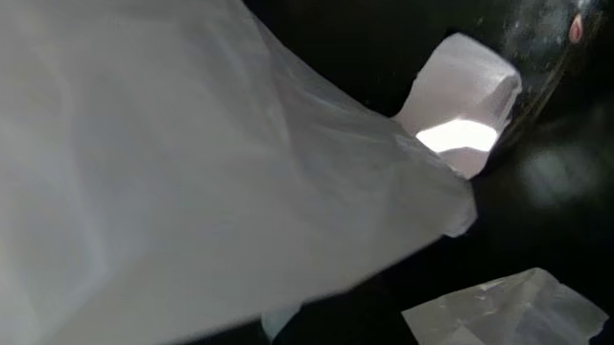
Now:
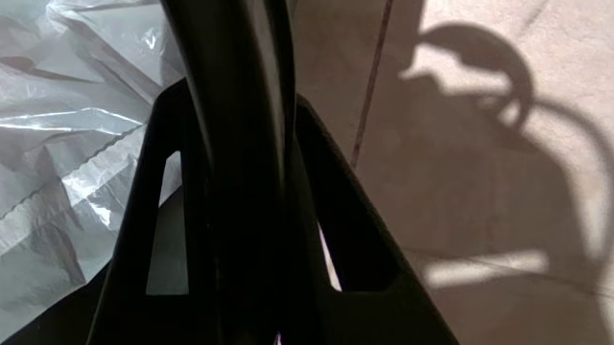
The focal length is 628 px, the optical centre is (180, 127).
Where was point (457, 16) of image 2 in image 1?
out of view
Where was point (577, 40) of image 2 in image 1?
out of view
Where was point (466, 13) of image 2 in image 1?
out of view
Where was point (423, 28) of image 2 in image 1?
out of view
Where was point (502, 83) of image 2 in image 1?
out of view
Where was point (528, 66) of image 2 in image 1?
out of view
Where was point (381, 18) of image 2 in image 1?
out of view
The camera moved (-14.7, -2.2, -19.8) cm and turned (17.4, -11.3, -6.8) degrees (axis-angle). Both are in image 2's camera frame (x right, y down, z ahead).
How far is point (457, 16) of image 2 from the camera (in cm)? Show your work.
Same point in image 1: out of view, so can't triangulate
Estimated depth ≈ 32.8 cm
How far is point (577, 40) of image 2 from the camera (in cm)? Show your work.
Same point in image 1: out of view, so can't triangulate
Estimated depth ≈ 31.7 cm
